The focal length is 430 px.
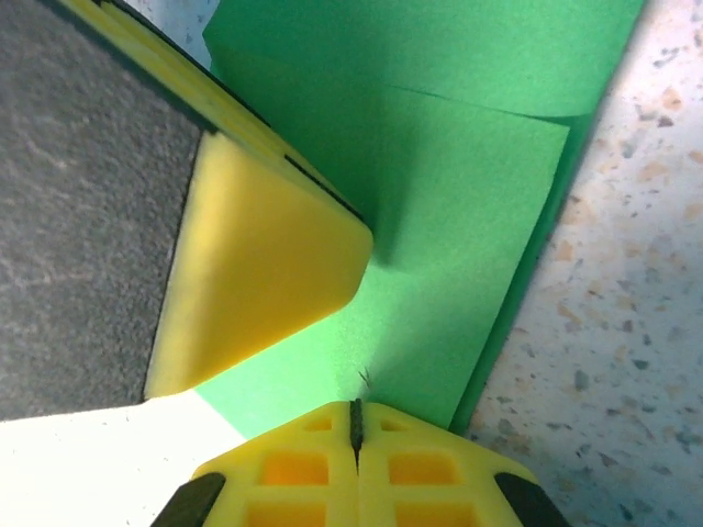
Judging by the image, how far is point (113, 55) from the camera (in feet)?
0.13

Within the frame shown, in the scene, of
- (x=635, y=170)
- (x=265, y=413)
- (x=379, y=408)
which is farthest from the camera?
(x=265, y=413)

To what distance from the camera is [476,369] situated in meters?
0.08

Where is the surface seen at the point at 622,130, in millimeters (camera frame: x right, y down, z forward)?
(40, -20, 63)

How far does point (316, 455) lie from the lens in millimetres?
70

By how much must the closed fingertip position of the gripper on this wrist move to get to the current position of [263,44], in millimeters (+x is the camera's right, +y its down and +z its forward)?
(-22, -86, 5)

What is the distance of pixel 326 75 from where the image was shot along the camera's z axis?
88 millimetres

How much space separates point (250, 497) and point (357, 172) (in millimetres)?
60

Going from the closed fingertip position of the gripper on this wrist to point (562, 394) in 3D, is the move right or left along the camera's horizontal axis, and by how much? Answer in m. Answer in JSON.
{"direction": "right", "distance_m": 0.033}

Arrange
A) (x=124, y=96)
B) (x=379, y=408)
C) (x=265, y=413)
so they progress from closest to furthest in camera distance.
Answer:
(x=124, y=96) → (x=379, y=408) → (x=265, y=413)

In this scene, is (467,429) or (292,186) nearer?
(292,186)

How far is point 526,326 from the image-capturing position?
0.239ft

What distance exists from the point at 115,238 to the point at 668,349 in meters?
0.07

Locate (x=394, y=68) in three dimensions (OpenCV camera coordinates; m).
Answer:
(0.008, -0.037, 0.079)

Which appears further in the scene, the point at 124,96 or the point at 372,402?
the point at 372,402

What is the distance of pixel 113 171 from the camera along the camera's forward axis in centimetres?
4.3

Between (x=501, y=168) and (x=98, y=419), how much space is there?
18.6 centimetres

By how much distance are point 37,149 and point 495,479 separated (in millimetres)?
69

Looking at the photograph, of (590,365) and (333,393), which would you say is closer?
(590,365)

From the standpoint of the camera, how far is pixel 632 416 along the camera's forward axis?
6.5cm

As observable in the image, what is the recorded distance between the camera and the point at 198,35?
11.9 cm

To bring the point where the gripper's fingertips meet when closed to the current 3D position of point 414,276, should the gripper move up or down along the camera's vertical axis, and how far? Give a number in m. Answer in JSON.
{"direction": "up", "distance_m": 0.033}

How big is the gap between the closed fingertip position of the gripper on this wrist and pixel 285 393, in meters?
0.02

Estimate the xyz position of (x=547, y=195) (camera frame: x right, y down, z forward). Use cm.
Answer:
(3.1, -1.1, 6.8)

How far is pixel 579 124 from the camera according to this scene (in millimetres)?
64

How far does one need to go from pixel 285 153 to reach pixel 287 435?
5.0 cm
